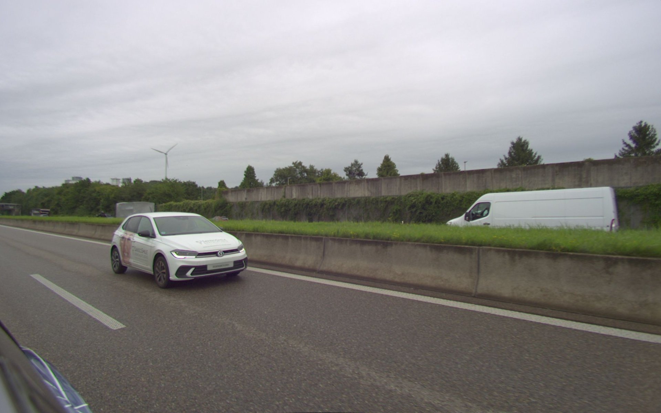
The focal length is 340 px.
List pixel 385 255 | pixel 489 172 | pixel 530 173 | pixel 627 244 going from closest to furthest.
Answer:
pixel 627 244 → pixel 385 255 → pixel 530 173 → pixel 489 172

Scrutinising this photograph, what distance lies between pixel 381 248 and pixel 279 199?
156 ft

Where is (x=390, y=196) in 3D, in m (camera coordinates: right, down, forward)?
(7.68, -1.08, 40.54)

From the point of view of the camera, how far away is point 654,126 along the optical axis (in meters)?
37.2

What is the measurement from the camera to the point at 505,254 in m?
5.54

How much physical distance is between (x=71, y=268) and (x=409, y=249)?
898 cm

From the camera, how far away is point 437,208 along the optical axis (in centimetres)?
3598

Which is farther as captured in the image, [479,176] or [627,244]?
[479,176]

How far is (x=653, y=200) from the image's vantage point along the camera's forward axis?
10930 mm

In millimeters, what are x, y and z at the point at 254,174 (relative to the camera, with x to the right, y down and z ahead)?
(-13414, -5641, 65314)

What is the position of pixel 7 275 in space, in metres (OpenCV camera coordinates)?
(-7.79, 1.67, 8.41)

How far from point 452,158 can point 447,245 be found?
164 feet

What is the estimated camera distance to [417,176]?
38.3 metres

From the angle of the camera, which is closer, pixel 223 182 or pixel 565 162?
pixel 565 162

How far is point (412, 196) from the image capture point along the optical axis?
37714 mm

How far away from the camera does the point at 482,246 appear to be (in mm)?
5841

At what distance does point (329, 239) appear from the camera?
316 inches

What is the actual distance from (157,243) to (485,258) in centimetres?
749

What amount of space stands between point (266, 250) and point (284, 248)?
2.20 ft

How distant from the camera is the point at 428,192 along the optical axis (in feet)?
123

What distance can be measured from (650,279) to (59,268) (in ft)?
41.3

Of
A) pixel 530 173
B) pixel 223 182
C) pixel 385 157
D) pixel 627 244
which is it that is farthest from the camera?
pixel 223 182

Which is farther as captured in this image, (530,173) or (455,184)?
(455,184)
